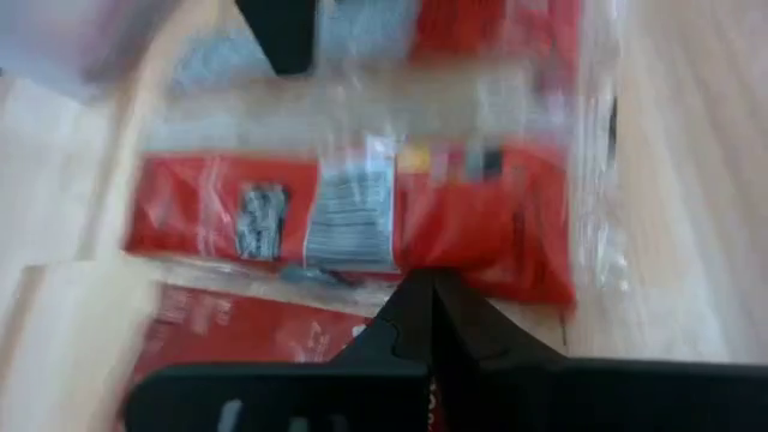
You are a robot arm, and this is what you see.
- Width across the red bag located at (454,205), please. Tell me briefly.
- For the red bag located at (454,205), the width is 39 millimetres.
